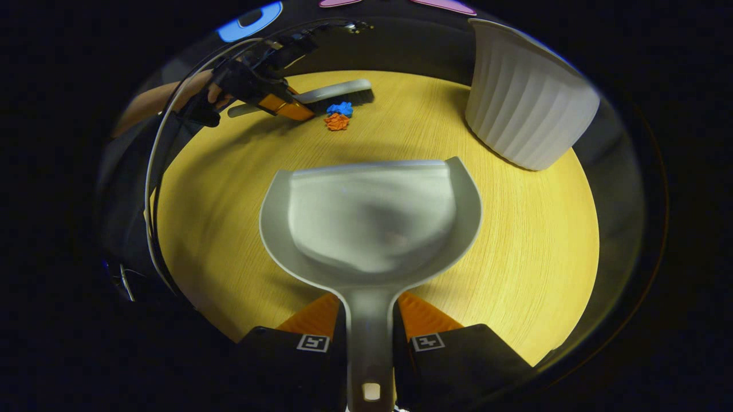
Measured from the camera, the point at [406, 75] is 0.35m away.
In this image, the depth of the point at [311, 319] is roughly 0.09m.
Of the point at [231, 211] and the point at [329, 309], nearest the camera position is the point at [329, 309].
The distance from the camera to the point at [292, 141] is 0.26m.
